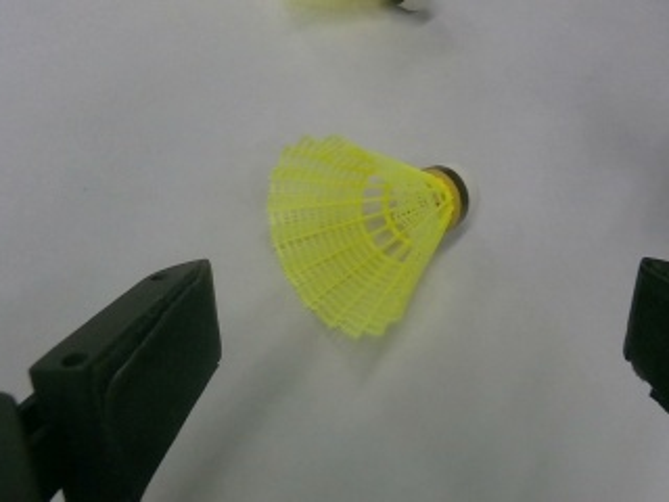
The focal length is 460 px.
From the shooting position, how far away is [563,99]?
0.820 ft

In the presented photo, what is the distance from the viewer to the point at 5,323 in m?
0.145

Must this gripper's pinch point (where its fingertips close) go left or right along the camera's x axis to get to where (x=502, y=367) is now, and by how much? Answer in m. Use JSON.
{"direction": "right", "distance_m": 0.046}

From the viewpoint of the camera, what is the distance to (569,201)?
0.714 ft

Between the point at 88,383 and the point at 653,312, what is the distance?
89mm

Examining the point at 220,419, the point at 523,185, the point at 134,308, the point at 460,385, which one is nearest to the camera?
the point at 134,308

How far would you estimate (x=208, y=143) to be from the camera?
18.7cm

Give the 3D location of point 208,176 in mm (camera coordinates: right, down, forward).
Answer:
(-48, -29, 180)

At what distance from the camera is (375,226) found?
0.169 meters

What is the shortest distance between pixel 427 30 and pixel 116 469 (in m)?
0.252

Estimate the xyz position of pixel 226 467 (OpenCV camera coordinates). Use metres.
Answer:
(-0.032, 0.065, 0.140)

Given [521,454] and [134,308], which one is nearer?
[134,308]

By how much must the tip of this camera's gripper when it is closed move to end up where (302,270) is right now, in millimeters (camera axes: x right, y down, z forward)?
(-32, 0, 54)

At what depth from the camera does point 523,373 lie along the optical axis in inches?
6.81

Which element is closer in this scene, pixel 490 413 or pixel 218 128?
pixel 490 413

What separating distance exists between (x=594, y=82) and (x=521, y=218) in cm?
12.8

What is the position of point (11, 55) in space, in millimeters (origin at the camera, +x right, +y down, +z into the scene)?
(-123, -75, 185)

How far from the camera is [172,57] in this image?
0.661 ft

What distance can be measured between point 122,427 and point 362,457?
100 mm

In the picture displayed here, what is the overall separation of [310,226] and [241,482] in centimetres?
8.5

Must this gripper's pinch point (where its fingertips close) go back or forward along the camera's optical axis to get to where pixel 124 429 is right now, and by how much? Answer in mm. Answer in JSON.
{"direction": "back", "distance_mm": 45}

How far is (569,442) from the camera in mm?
164

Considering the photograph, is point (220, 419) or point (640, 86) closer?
point (220, 419)

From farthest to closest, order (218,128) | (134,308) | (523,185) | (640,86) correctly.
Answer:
(640,86), (523,185), (218,128), (134,308)

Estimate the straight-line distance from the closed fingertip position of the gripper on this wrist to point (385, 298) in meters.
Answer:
0.042

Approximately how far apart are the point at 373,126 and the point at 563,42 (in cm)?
16.1

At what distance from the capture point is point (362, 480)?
0.146 m
